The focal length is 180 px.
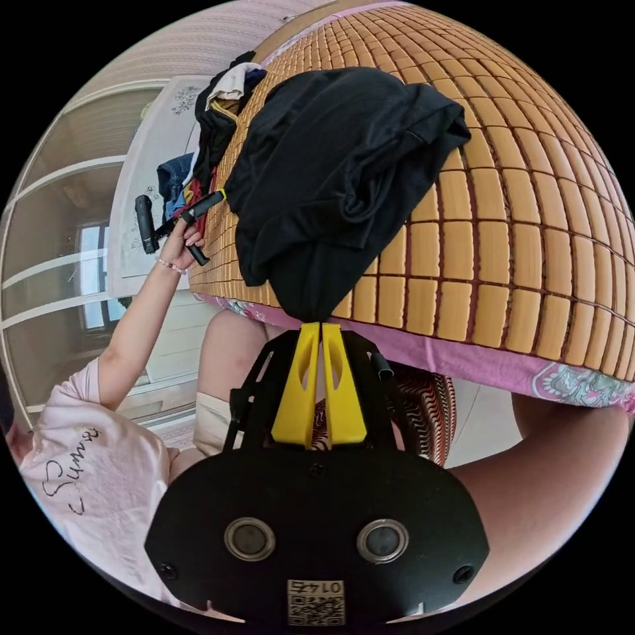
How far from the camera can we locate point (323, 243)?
0.148 m

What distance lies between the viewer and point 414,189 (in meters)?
0.093

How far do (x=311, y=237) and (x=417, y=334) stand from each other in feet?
0.368

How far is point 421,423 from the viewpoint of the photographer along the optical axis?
11.45 inches

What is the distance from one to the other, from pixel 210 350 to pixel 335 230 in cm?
35.8

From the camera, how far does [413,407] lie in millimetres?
318

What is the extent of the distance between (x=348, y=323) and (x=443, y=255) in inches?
3.66

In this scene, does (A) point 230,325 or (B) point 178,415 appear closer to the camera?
(A) point 230,325

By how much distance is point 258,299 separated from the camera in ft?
0.883

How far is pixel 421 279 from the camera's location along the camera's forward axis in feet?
0.350

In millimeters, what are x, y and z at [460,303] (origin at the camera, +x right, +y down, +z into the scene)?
(86, -13, 91)

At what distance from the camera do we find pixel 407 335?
123 millimetres

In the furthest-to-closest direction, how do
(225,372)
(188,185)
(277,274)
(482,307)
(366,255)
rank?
(188,185) → (225,372) → (277,274) → (366,255) → (482,307)

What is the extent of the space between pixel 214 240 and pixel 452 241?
51.6cm

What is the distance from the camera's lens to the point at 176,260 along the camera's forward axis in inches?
11.28

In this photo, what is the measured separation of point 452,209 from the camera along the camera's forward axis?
0.269ft

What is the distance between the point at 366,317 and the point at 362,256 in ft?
0.154

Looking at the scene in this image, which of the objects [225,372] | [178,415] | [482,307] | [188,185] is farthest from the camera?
[178,415]

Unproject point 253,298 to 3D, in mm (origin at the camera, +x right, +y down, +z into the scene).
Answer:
(-103, -42, 282)

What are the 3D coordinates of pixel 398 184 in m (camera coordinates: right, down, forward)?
(0.056, -0.097, 0.098)

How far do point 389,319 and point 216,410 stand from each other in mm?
316

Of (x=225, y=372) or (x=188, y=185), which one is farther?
(x=188, y=185)

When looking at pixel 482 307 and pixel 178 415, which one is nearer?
pixel 482 307
